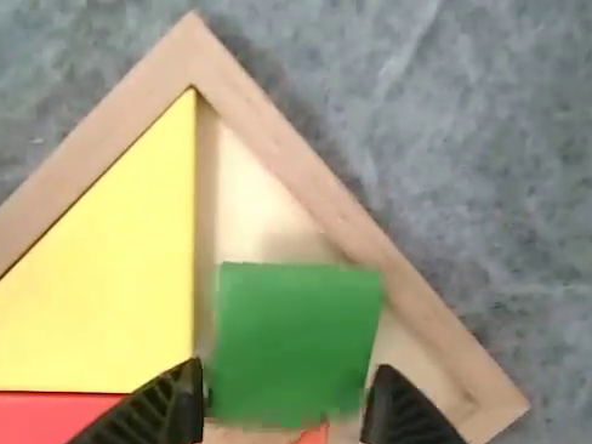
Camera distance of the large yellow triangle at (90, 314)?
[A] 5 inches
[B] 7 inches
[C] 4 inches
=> [A]
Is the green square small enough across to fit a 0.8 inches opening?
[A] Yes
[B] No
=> [B]
